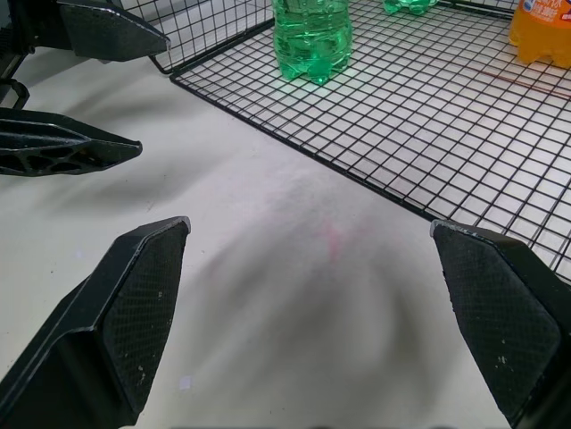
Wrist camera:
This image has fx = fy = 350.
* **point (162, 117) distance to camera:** 28.0 centimeters
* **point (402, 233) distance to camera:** 18.3 centimeters
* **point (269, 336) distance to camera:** 15.3 centimeters
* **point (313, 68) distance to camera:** 27.9 centimeters
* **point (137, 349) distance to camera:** 7.0 centimeters
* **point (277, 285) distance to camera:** 17.0 centimeters
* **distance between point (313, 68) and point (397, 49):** 9.6 centimeters
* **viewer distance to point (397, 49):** 31.9 centimeters
